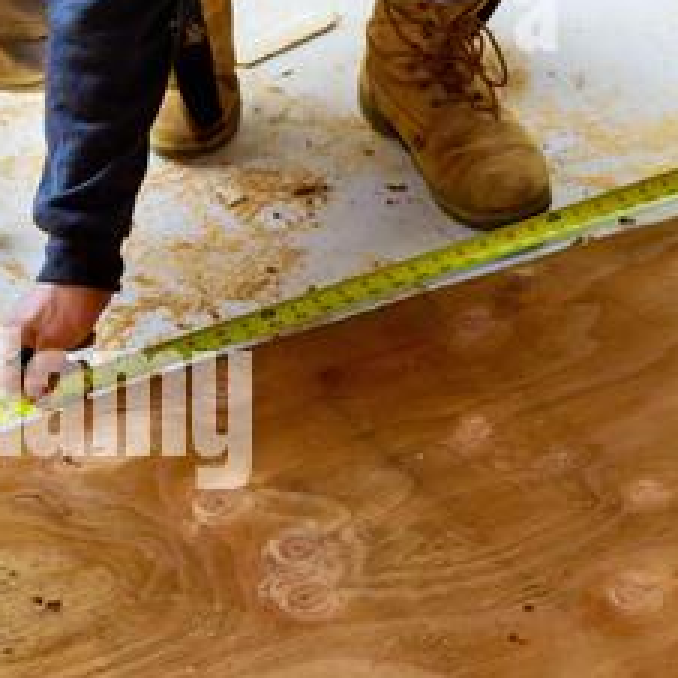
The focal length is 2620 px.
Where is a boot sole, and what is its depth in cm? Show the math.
Location: (445, 205)
Opposite edges: (358, 103), (514, 223)
Size in the image = sqrt((514 - 358)^2 + (223 - 103)^2) = 197 px
Real size: about 24.0 cm
Depth = focal length * real size / size in the image = 2620 * 24.0 / 197 = 319.2 cm
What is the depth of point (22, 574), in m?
2.529
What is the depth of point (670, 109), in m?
3.327
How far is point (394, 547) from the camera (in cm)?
252.5
